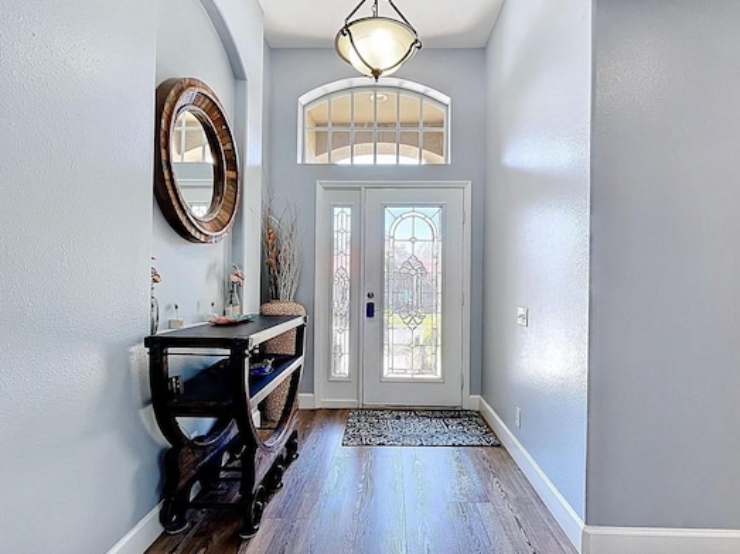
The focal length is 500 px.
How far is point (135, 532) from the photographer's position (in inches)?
80.9

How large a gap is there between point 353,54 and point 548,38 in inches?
41.8

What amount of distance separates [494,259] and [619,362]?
2.02 metres

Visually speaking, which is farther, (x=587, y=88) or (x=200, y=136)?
(x=200, y=136)

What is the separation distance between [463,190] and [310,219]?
1.41 m

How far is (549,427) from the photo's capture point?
101 inches

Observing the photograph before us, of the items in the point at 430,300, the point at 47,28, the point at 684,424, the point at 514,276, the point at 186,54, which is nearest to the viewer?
the point at 47,28

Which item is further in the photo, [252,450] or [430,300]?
[430,300]

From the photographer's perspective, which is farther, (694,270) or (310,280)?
(310,280)

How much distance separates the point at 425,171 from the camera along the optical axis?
4.51m

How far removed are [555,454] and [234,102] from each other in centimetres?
302

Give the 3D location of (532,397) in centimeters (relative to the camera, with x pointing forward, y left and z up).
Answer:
(287, -95, -71)

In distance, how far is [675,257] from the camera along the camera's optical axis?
206cm

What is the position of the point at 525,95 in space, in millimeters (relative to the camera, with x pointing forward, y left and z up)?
(3118, -988, 1152)

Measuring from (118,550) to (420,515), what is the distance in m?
1.33

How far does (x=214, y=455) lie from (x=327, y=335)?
6.66 feet

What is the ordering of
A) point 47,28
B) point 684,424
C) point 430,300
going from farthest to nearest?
1. point 430,300
2. point 684,424
3. point 47,28

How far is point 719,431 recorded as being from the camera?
80.6 inches

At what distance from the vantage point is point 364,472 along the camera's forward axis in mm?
3006

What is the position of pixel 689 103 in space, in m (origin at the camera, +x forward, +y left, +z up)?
(2.05, -1.35, 0.73)

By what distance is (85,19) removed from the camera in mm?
1712

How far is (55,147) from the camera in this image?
159cm

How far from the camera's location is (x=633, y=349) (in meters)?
2.07
